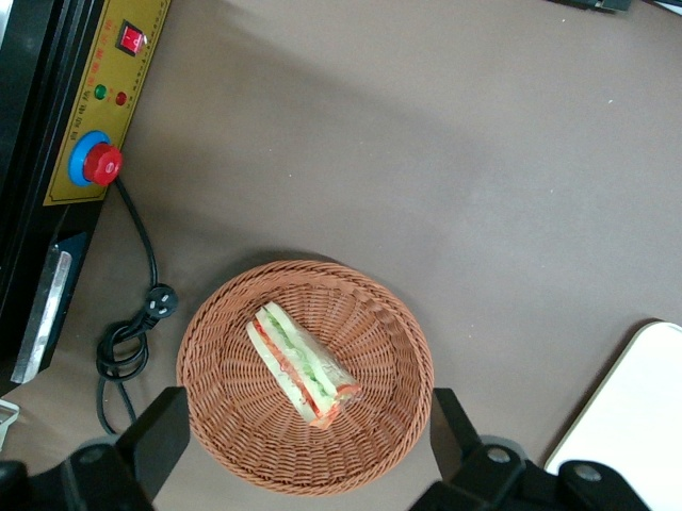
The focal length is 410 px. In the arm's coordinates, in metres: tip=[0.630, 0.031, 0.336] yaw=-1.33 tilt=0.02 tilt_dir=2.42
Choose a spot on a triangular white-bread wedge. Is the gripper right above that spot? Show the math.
Triangular white-bread wedge: at (302, 365)
Going straight down, the gripper lands at: (336, 263)
Error right in the picture ≈ -0.035 m
Error up in the picture ≈ -0.098 m
Picture right, in the arm's axes = (cos(yaw), sin(yaw)) = (cos(-1.33), sin(-1.33)) = (0.238, -0.971)
Picture up, in the arm's axes = (-sin(yaw), cos(yaw)) = (0.971, 0.238)
Move = error right * picture right + error up * picture up = -0.035 * (0.238, -0.971) + (-0.098) * (0.971, 0.238) = (-0.103, 0.011) m
New position = tip + move = (0.630, 0.031) + (-0.103, 0.011) = (0.527, 0.042) m
Length of the move = sqrt((-0.103)^2 + 0.011^2) = 0.104 m
Lined up (within 0.02 m)? 0.104 >= 0.02, so no
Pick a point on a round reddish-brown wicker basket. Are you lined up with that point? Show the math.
Round reddish-brown wicker basket: at (393, 320)
Going straight down, the gripper lands at: (336, 263)
Error right in the picture ≈ 0.063 m
Error up in the picture ≈ -0.070 m
Picture right, in the arm's axes = (cos(yaw), sin(yaw)) = (cos(-1.33), sin(-1.33)) = (0.238, -0.971)
Picture up, in the arm's axes = (-sin(yaw), cos(yaw)) = (0.971, 0.238)
Move = error right * picture right + error up * picture up = 0.063 * (0.238, -0.971) + (-0.070) * (0.971, 0.238) = (-0.053, -0.078) m
New position = tip + move = (0.630, 0.031) + (-0.053, -0.078) = (0.577, -0.047) m
Length of the move = sqrt((-0.053)^2 + (-0.078)^2) = 0.094 m
Lined up (within 0.02 m)? 0.094 >= 0.02, so no
